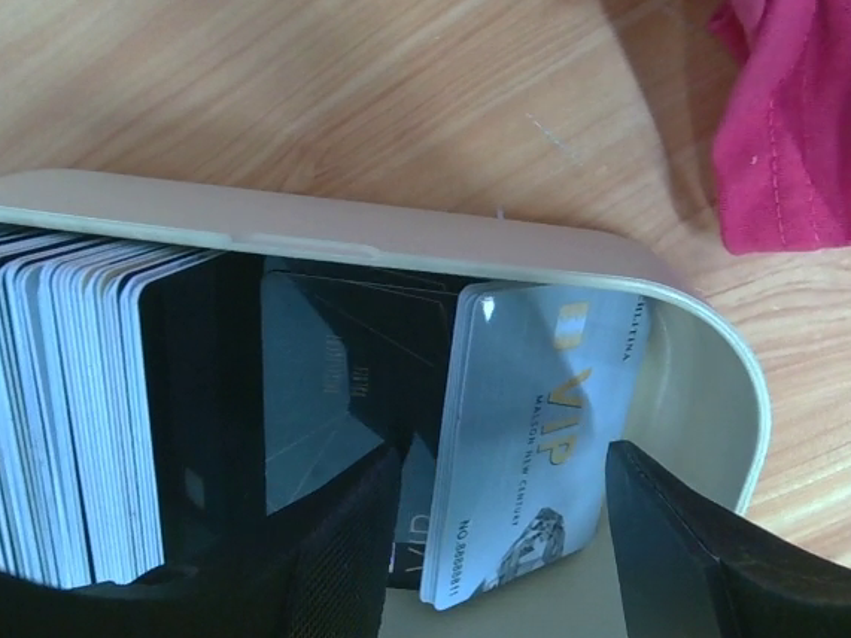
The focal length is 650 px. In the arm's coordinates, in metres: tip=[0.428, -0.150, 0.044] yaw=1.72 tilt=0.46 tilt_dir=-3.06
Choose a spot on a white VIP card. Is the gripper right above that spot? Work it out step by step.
White VIP card: at (532, 427)
Where the gripper would land: (501, 438)
Offset right in the picture ≈ 0.007 m
Offset up in the picture ≈ 0.003 m
Picture right, in the arm's axes = (cos(yaw), sin(yaw)) = (cos(1.72), sin(1.72)) = (-0.149, 0.989)
Picture up, in the arm's axes = (-sin(yaw), cos(yaw)) = (-0.989, -0.149)
Move = offset right * picture right + offset up * picture up = 0.007 * (-0.149, 0.989) + 0.003 * (-0.989, -0.149) = (-0.004, 0.006) m
Target = tip + move = (0.428, -0.150) + (-0.004, 0.006) = (0.424, -0.144) m
Distance to move = sqrt((-0.004)^2 + 0.006^2) = 0.007 m
Lined up (within 0.02 m)? 0.007 < 0.02, so yes
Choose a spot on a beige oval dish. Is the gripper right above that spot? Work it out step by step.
Beige oval dish: at (696, 367)
Where the gripper would land: (501, 438)
Offset right in the picture ≈ 0.047 m
Offset up in the picture ≈ 0.012 m
Picture right, in the arm's axes = (cos(yaw), sin(yaw)) = (cos(1.72), sin(1.72)) = (-0.149, 0.989)
Picture up, in the arm's axes = (-sin(yaw), cos(yaw)) = (-0.989, -0.149)
Move = offset right * picture right + offset up * picture up = 0.047 * (-0.149, 0.989) + 0.012 * (-0.989, -0.149) = (-0.019, 0.045) m
Target = tip + move = (0.428, -0.150) + (-0.019, 0.045) = (0.409, -0.105) m
Distance to move = sqrt((-0.019)^2 + 0.045^2) = 0.049 m
Lined up (within 0.02 m)? 0.049 >= 0.02, so no
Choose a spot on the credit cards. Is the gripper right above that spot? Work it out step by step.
Credit cards: at (26, 397)
Where the gripper would land: (501, 438)
Offset right in the picture ≈ -0.083 m
Offset up in the picture ≈ 0.026 m
Picture right, in the arm's axes = (cos(yaw), sin(yaw)) = (cos(1.72), sin(1.72)) = (-0.149, 0.989)
Picture up, in the arm's axes = (-sin(yaw), cos(yaw)) = (-0.989, -0.149)
Move = offset right * picture right + offset up * picture up = -0.083 * (-0.149, 0.989) + 0.026 * (-0.989, -0.149) = (-0.013, -0.086) m
Target = tip + move = (0.428, -0.150) + (-0.013, -0.086) = (0.415, -0.236) m
Distance to move = sqrt((-0.013)^2 + (-0.086)^2) = 0.087 m
Lined up (within 0.02 m)? 0.087 >= 0.02, so no
